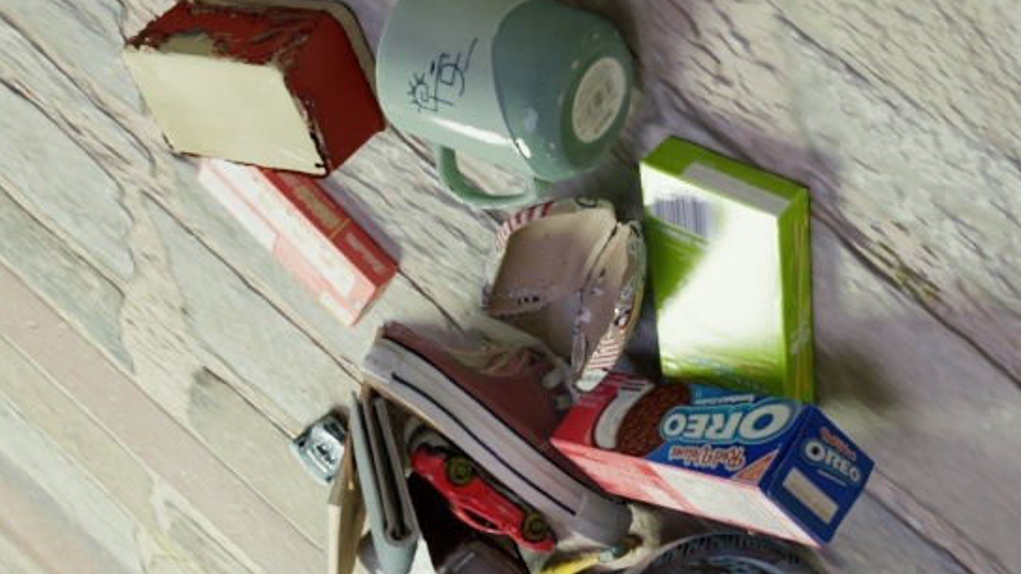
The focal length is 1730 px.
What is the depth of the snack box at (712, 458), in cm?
94.3
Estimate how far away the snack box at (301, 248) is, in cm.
116.8
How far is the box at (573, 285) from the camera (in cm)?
94.4
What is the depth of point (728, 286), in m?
0.884
